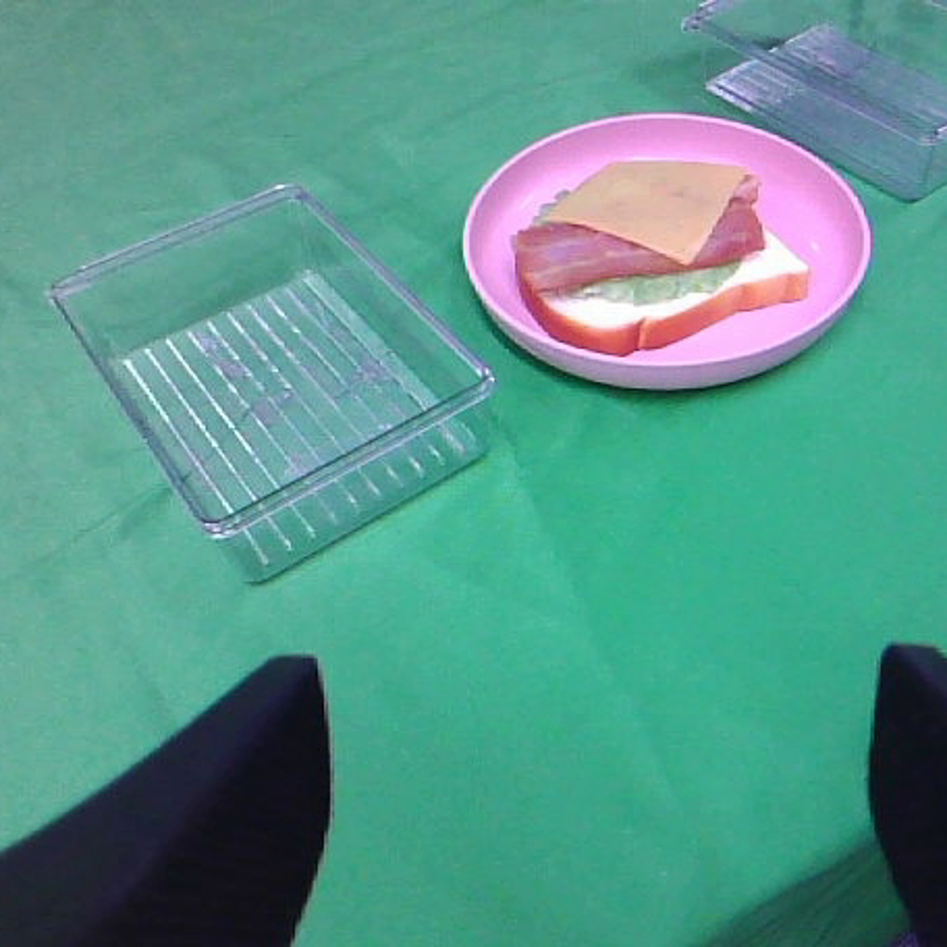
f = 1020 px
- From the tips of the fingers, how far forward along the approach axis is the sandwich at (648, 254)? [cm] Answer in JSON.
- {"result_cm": 41.6}
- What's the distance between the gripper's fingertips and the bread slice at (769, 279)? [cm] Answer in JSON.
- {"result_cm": 42.6}
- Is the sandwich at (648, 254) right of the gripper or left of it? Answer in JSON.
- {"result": "right"}
